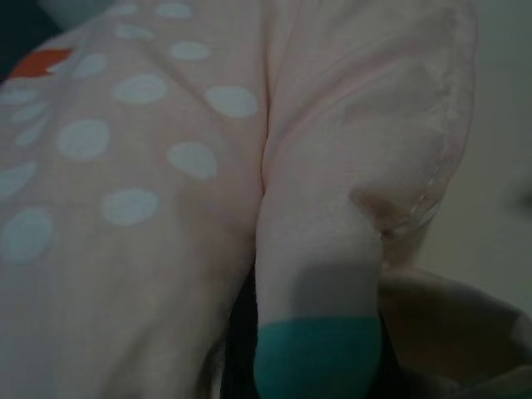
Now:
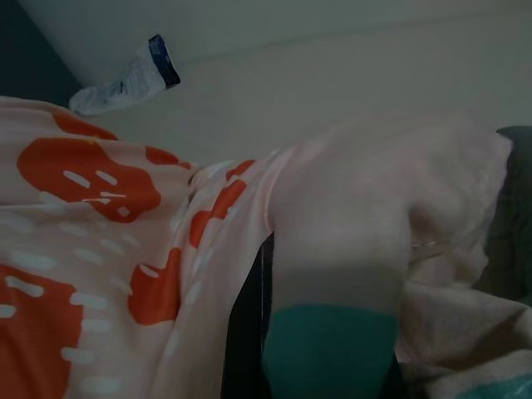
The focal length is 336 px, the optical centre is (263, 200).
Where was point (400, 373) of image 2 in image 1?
on the gripper
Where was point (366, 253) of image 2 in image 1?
moved
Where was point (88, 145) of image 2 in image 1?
out of view
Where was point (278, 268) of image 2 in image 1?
on the gripper
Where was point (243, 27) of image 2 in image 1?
out of view
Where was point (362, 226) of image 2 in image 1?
moved
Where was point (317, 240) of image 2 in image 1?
moved
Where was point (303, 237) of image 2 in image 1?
moved
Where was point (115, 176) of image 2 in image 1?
out of view
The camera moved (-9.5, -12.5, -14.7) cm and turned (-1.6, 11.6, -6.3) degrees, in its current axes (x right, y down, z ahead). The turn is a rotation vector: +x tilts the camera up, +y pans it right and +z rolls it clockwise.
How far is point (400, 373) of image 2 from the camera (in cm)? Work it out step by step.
In image 1: it moves with the camera, so can't triangulate
Depth by eye ~ 6.1 cm
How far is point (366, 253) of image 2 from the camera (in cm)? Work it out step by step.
In image 1: it moved, so can't triangulate
Depth by eye ~ 6.4 cm
